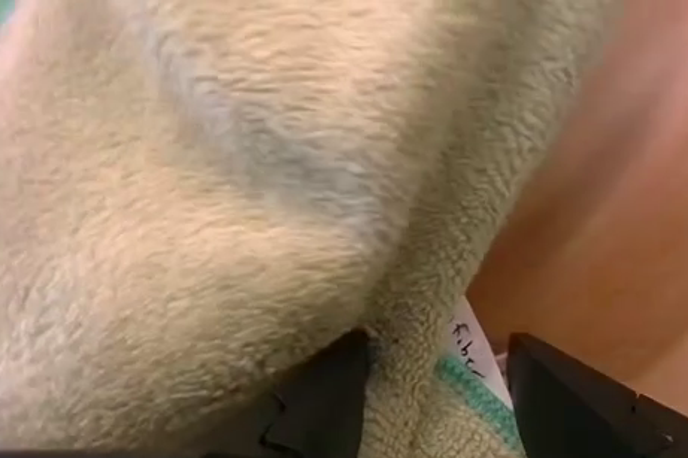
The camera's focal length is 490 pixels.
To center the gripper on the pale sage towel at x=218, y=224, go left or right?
Left.
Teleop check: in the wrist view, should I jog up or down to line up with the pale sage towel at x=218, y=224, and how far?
Up 1.2 inches.
